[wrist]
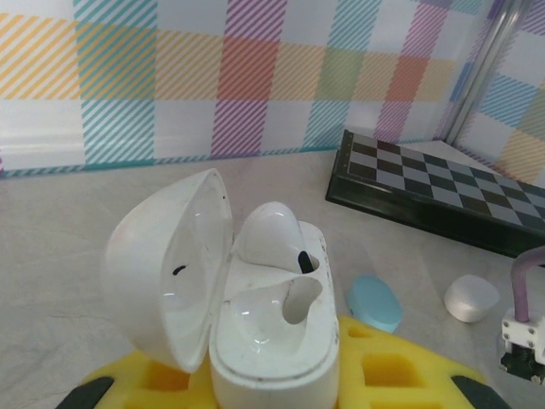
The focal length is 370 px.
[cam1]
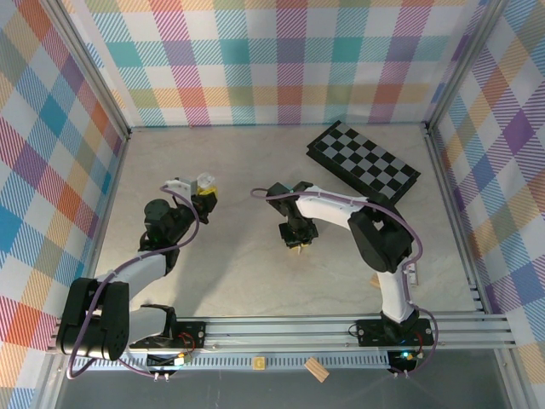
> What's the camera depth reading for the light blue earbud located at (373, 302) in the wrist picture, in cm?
Approximately 33.4 cm.
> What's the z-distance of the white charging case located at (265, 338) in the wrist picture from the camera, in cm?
Approximately 5.7 cm.
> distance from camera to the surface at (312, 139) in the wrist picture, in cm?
Approximately 66.7 cm.
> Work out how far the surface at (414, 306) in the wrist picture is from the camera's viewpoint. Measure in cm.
Approximately 37.4 cm.
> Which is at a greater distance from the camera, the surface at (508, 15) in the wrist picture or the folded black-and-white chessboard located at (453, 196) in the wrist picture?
The surface at (508, 15) in the wrist picture.
